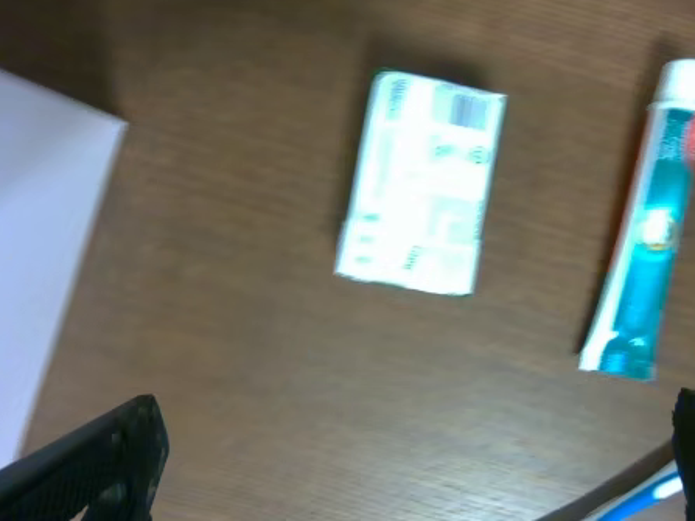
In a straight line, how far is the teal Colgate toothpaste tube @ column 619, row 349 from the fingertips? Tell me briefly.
Straight-line range from the fingertips to the teal Colgate toothpaste tube @ column 619, row 349: 17.3 centimetres.
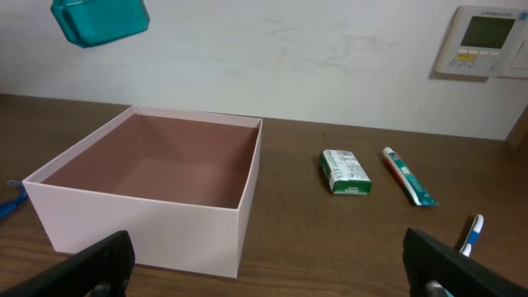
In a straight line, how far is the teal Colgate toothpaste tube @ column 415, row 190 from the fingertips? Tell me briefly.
Straight-line range from the fingertips to the teal Colgate toothpaste tube @ column 415, row 190: 38.1 centimetres.
